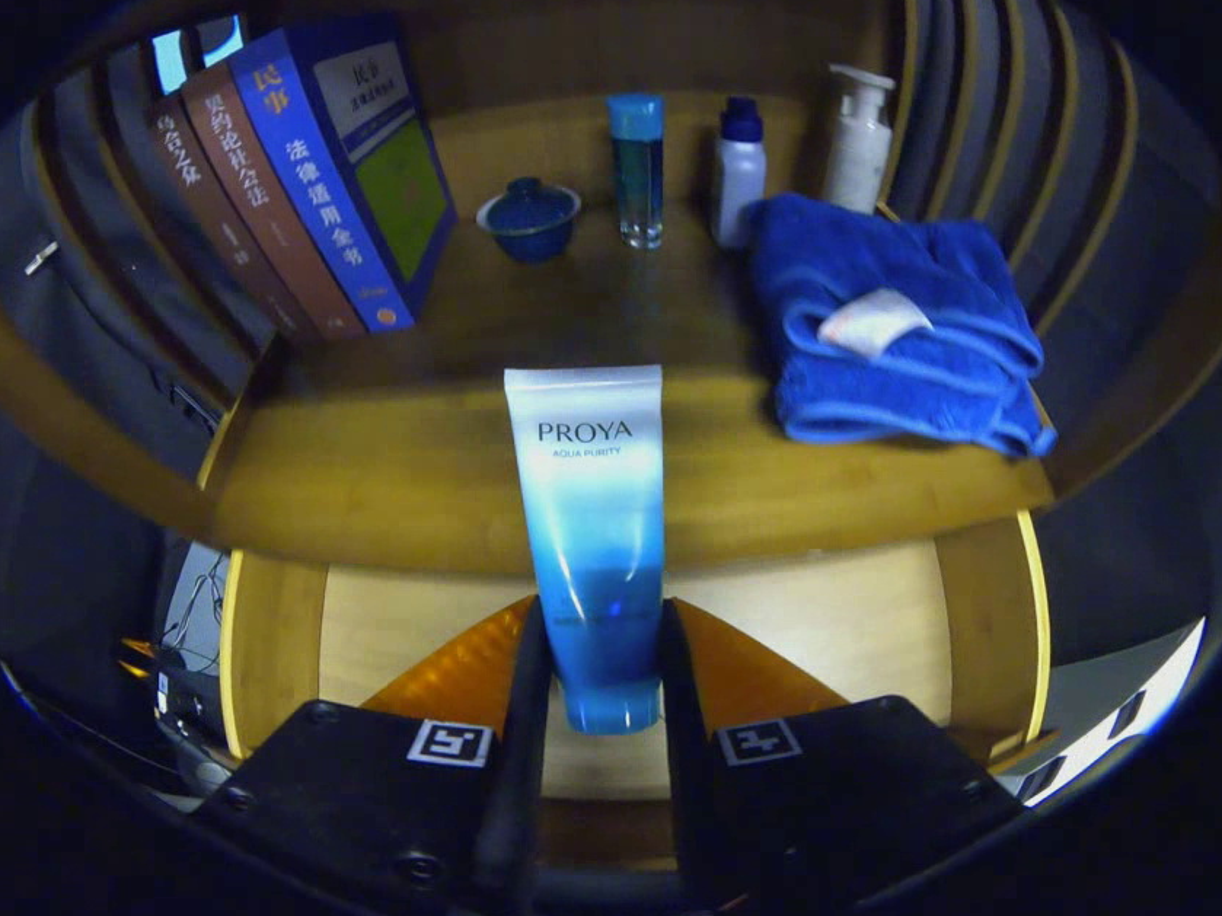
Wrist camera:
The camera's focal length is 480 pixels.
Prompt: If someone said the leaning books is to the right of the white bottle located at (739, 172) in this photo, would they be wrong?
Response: Yes

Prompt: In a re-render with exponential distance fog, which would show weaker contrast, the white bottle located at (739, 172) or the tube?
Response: The white bottle

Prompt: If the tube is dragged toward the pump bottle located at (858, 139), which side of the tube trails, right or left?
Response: Left

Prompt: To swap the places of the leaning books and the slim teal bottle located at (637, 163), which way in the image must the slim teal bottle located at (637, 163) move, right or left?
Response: Left

